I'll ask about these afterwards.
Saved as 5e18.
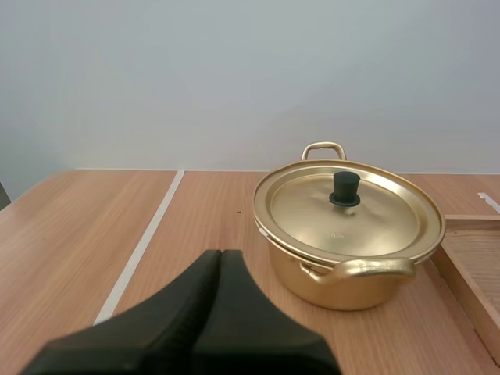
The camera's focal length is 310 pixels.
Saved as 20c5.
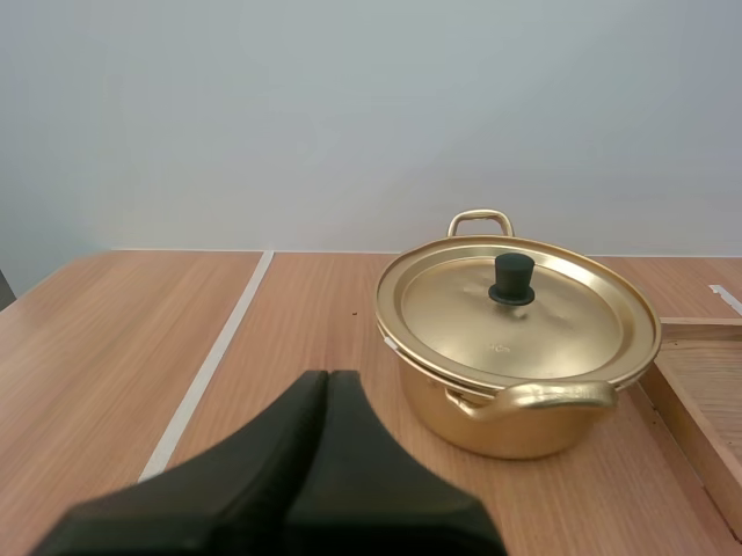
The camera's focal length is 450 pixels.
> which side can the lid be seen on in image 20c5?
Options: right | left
right
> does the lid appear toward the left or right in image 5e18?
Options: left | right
right
